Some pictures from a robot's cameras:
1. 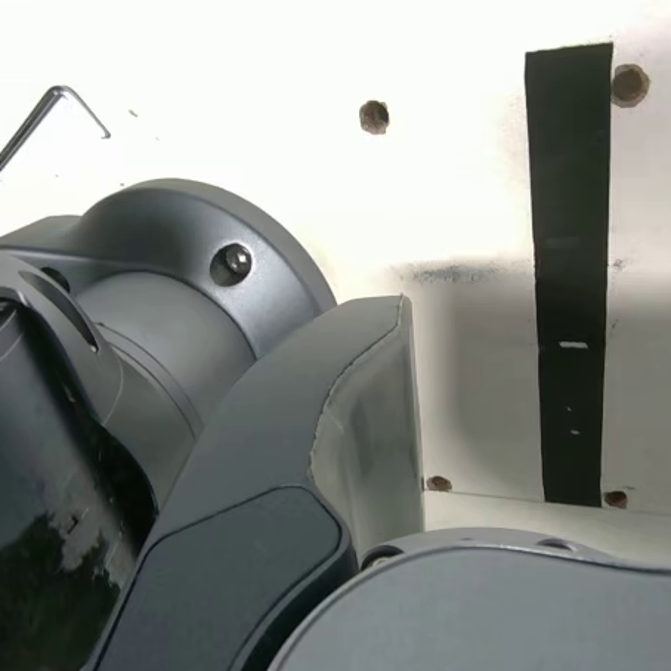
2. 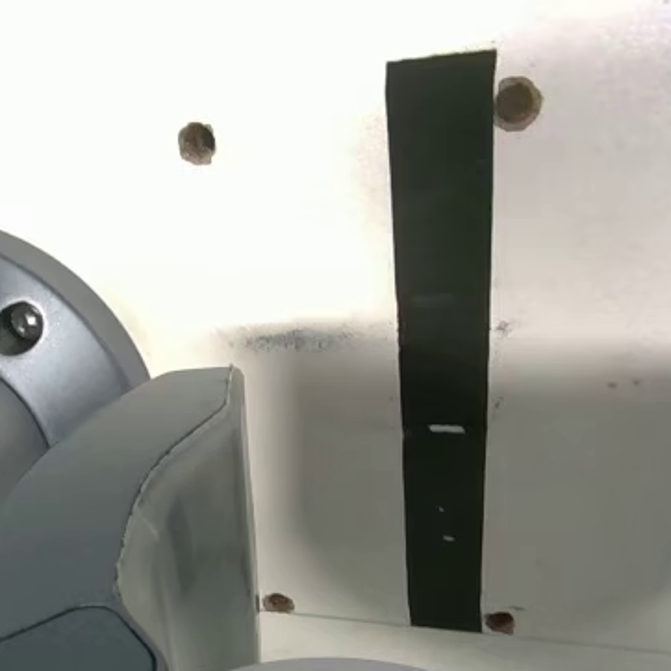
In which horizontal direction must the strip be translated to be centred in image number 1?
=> left
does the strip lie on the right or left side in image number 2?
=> right
